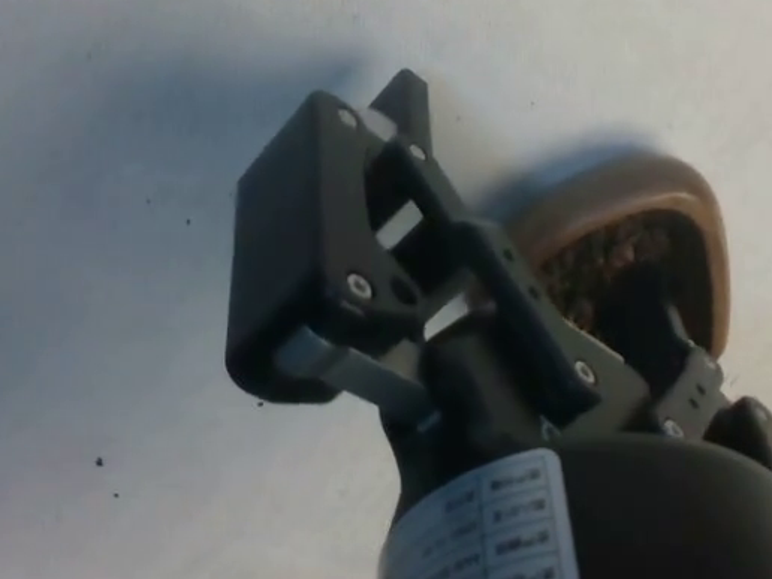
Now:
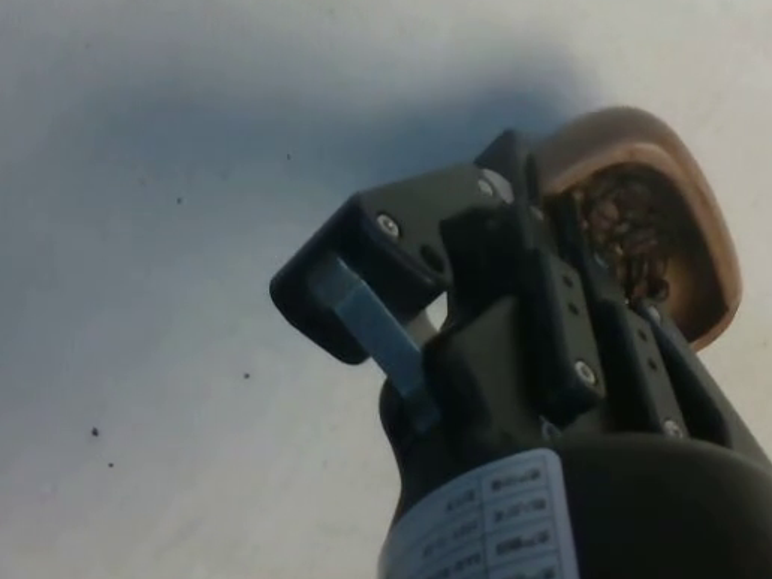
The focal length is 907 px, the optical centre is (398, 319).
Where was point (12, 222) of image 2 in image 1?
[4, 241]
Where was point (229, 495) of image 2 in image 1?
[237, 526]
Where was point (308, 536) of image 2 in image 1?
[321, 567]
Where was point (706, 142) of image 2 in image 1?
[761, 159]
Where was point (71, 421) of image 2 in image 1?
[69, 449]
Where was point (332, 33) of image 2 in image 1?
[354, 39]
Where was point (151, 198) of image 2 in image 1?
[155, 216]
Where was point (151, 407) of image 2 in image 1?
[155, 435]
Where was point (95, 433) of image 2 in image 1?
[94, 461]
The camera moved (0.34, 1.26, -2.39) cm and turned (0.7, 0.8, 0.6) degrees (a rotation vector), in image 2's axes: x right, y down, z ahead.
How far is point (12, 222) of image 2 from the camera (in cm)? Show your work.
Match in image 1: (4, 241)
Lens distortion: small
Corrected for the turn = (4, 241) rotated by (-0.7, -0.8, -0.6) degrees = (-12, 256)
Disparity in y = 256 − 222 = 34 px
Pixels from centre = 256 − 319 = -63 px
Depth = (focal length × move down − pixels from centre × move ahead) / disparity = (907 × 1.26 − (-63) × (-2.39)) / 34 = (1142.82 − 150.57) / 34 = 992.25 / 34 = 29.2 cm
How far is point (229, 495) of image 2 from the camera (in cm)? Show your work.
Match in image 1: (237, 526)
Lens distortion: small
Corrected for the turn = (237, 526) rotated by (-0.7, -0.8, -0.6) degrees = (226, 540)
Disparity in y = 540 − 495 = 45 px
Pixels from centre = 540 − 319 = 221 px
Depth = (focal length × move down − pixels from centre × move ahead) / disparity = (907 × 1.26 − 221 × (-2.39)) / 45 = (1142.82 − (-528.19)) / 45 = 1671.01 / 45 = 37.1 cm
